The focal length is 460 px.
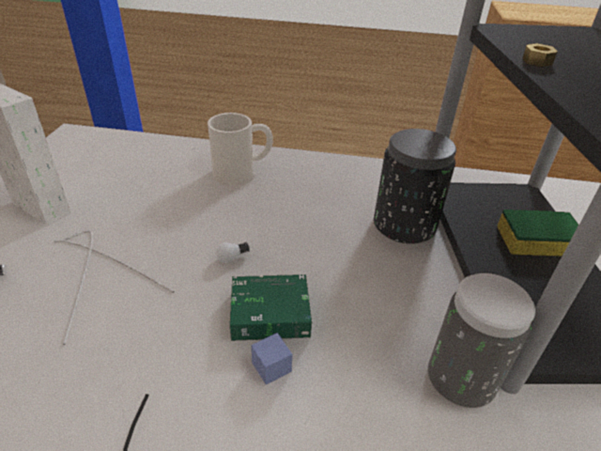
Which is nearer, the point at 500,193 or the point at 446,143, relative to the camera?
the point at 446,143

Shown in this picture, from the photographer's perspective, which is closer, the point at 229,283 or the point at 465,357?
the point at 465,357

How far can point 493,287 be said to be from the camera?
401 mm

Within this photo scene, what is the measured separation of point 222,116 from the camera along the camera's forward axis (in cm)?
71.5

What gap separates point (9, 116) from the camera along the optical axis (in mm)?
536

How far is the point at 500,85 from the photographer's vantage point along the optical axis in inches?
67.41

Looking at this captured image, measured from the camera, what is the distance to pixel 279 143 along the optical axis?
8.884 ft

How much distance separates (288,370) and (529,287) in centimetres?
30.3

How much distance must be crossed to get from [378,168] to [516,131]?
1.283m

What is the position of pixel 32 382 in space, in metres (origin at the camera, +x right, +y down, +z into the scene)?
(-0.259, 0.152, 0.446)

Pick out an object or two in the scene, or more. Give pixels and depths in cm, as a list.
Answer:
- box (269, 307): 49.6 cm
- jar (480, 339): 38.0 cm
- mug (234, 147): 68.5 cm

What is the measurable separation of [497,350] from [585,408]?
0.489 feet

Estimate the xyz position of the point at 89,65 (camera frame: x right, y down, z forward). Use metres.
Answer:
(-0.793, -0.602, 1.737)

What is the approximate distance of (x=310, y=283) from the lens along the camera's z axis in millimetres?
564

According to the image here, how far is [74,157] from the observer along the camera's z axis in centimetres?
77.3

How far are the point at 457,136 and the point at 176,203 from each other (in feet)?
5.534

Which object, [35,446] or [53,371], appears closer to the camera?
[35,446]

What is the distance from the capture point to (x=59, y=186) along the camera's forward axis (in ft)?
2.048
